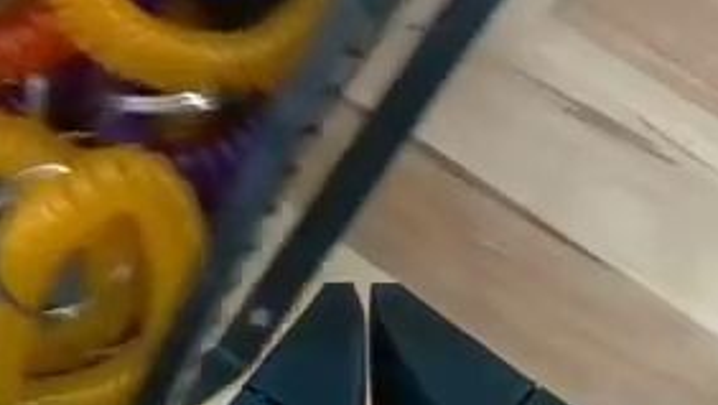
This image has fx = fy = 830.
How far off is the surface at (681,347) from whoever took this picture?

25.8 centimetres, roughly.

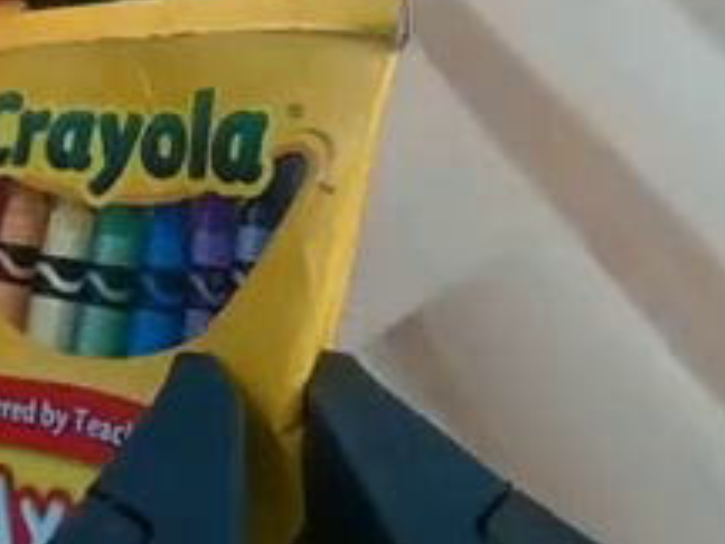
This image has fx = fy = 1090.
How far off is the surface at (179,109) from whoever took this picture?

11.4 centimetres, roughly.

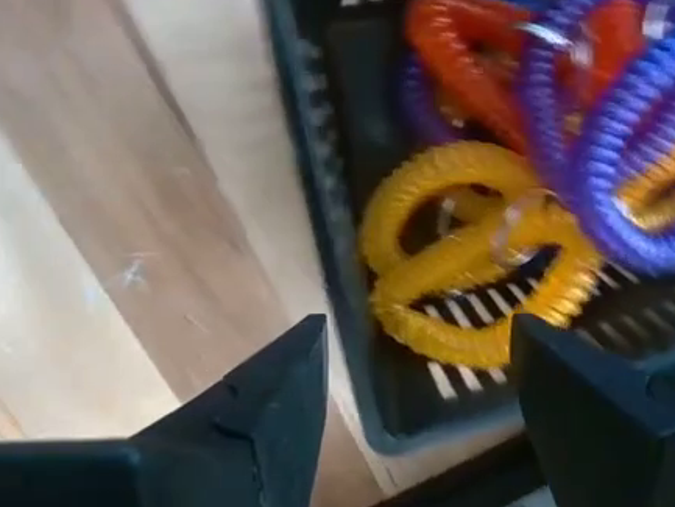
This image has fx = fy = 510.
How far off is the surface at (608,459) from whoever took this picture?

6.7 centimetres, roughly.

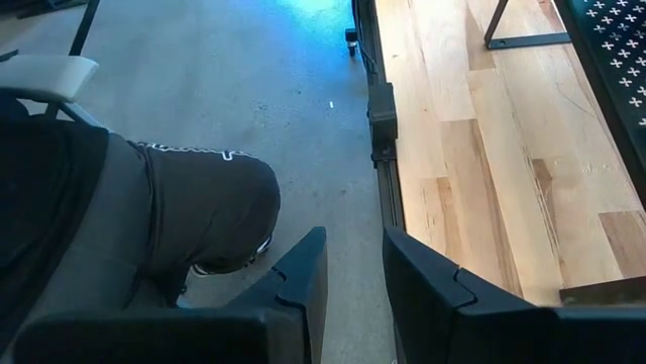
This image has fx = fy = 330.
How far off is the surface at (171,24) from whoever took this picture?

177.5 centimetres, roughly.

